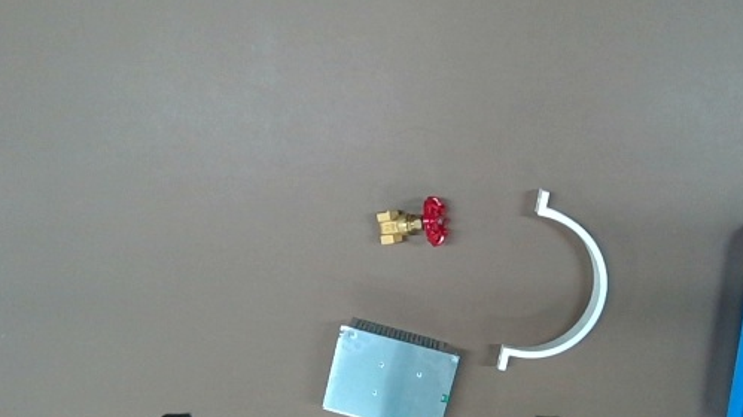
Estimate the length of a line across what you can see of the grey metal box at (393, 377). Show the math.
Physical size ≈ 12.9 cm
Opposite edges: (334, 362), (451, 393)
Size in pixels = √((451 - 334)² + (393 - 362)²) = 121 px
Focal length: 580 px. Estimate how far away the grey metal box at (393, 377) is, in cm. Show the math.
Depth = focal length · physical size / size in pixels = 580 · 12.9 / 121 = 61.8 cm
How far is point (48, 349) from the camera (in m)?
0.69
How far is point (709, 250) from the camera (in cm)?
61.0
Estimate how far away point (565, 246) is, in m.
0.62
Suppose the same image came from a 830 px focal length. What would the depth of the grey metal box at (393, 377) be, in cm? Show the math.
Depth = focal length · physical size / size in pixels = 830 · 12.9 / 121 = 88.5 cm
